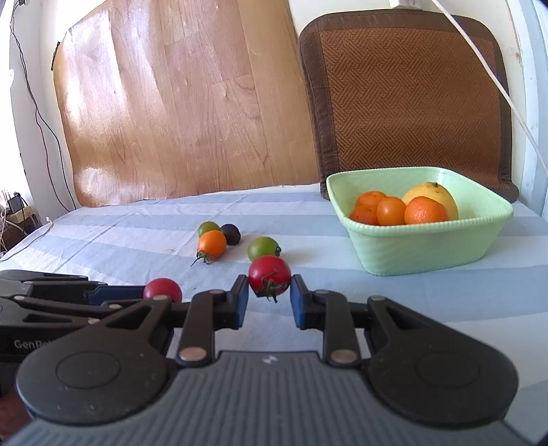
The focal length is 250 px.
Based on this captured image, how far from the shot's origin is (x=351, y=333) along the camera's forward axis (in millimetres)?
65

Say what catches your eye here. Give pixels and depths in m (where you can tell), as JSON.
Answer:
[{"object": "wooden board", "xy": [178, 103], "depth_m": 0.474}, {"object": "pale green basket", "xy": [428, 247], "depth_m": 0.167}, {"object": "brown woven mat", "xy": [407, 96], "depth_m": 0.332}, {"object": "yellow fruit", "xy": [432, 195]}]

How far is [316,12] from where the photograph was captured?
0.324 m

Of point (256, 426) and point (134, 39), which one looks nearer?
point (256, 426)

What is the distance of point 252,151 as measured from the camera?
0.479m

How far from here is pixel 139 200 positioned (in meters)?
0.601

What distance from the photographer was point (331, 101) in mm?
377

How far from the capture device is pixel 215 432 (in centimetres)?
3.4

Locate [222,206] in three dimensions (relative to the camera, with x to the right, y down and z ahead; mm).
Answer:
(-77, -24, 439)

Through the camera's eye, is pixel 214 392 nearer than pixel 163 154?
Yes

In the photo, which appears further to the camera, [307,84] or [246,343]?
[307,84]

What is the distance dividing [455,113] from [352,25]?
22.2 centimetres

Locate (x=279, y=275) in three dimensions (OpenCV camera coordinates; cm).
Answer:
(0.7, 3.0, 13.9)

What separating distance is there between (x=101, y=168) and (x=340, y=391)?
0.790m

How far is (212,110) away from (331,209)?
30.2cm

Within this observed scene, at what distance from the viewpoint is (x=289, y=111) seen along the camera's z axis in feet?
1.379

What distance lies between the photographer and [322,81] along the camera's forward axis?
36.2 centimetres

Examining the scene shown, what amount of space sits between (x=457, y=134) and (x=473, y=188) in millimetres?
180
